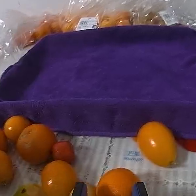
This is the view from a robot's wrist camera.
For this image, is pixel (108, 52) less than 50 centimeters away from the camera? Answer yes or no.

Yes

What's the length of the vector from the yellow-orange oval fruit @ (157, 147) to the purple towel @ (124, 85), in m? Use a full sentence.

The segment joining the yellow-orange oval fruit @ (157, 147) and the purple towel @ (124, 85) has a length of 0.115 meters.

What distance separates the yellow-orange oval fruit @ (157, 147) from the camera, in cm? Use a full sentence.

Along the camera's viewing axis, the yellow-orange oval fruit @ (157, 147) is 15.6 centimeters out.

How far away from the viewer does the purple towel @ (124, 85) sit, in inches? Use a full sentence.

Measured from the camera, the purple towel @ (124, 85) is 10.0 inches away.

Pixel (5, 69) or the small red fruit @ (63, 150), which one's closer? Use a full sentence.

When the small red fruit @ (63, 150) and pixel (5, 69) are compared by distance to the camera, the closer is the small red fruit @ (63, 150).

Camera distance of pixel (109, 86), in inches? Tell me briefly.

The distance from the camera to pixel (109, 86) is 10.2 inches.

